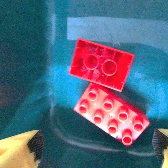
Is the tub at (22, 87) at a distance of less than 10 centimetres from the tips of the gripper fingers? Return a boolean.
True
